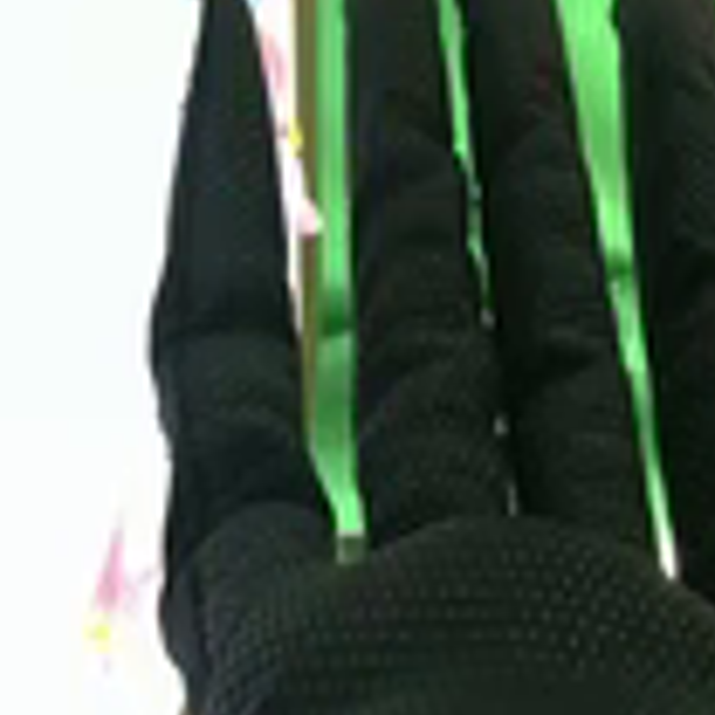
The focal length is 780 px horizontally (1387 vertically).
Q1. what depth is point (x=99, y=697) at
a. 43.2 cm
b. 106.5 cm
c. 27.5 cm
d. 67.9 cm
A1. c

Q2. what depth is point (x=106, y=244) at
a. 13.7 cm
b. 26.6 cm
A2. b

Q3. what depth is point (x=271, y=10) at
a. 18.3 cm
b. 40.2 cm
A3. b

